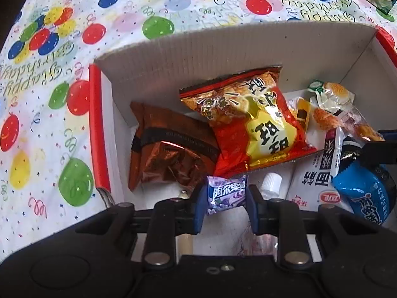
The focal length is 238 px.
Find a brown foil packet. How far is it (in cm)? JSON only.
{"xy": [169, 153], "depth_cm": 18.4}
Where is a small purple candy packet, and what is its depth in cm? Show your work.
Location: (225, 195)
Endpoints: (225, 178), (226, 210)
Span in pixels = √((226 − 225)² + (210 − 178)²) = 32 px
Actual span ≈ 2.2 cm
Distance = focal length × actual span / span in pixels = 238 × 2.2 / 32 = 16.4 cm
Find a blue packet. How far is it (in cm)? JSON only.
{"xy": [365, 195], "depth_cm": 17.4}
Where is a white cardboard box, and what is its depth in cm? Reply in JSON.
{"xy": [233, 58], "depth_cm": 20.1}
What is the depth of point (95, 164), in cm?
11.9
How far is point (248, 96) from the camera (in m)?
0.196
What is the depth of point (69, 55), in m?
0.273
